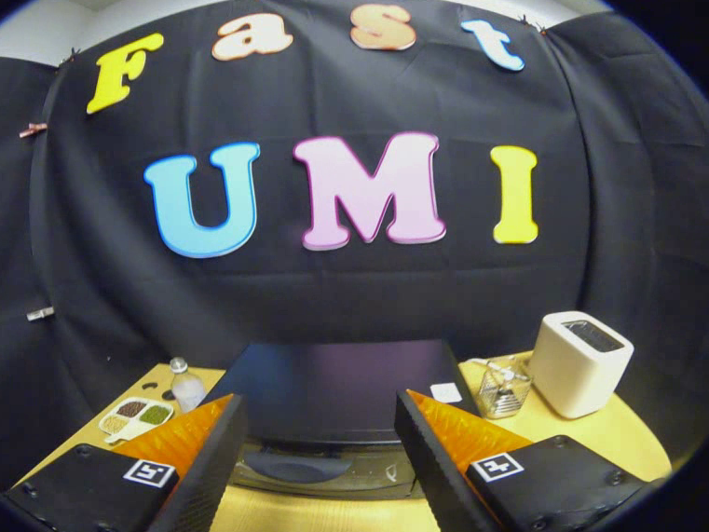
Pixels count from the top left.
What margin of depth does point (286,206) have over the small divided white dish seen at (138,415)?
Estimated 0.276 metres.

point (85,166) or the black toaster oven seen at (334,389) nearer to camera
The black toaster oven seen at (334,389) is the nearer one.

Pick the nearer of point (369,94) and point (326,413).
Point (326,413), by the look of it.

how about point (403,126), is it farther than 0.9 metres from the camera
Answer yes or no.
No

what is distance of point (398,101) to the camera
Roughly 0.685 metres.

